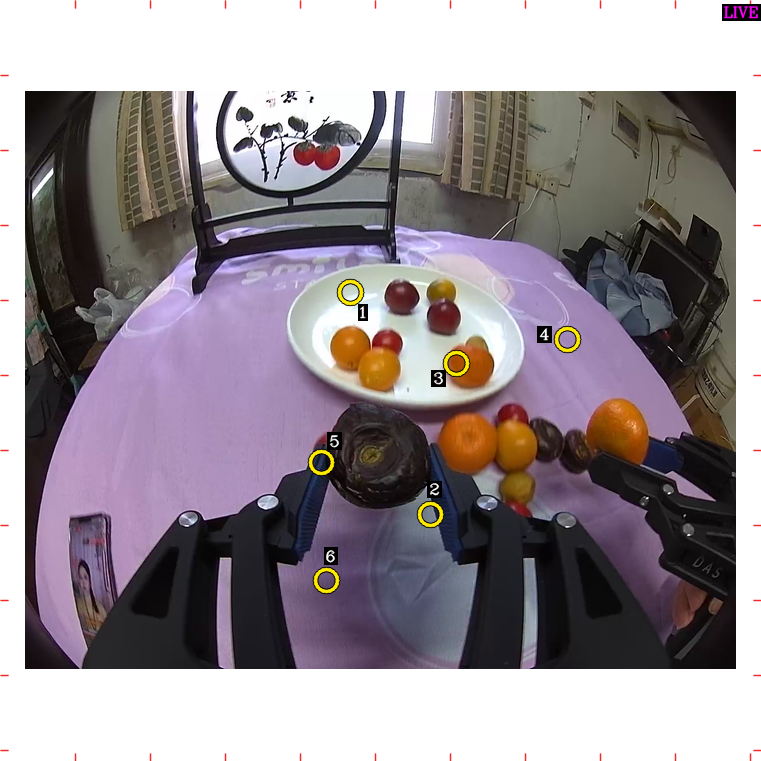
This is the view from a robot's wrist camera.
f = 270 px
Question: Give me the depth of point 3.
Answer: Estimated at 233 millimetres.

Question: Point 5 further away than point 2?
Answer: no

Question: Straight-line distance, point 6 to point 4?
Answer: I get 405 millimetres.

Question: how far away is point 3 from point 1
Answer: My estimate is 182 millimetres.

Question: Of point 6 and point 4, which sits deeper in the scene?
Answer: I think point 4.

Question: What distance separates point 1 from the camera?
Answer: Roughly 343 millimetres.

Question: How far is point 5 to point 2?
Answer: My estimate is 113 millimetres.

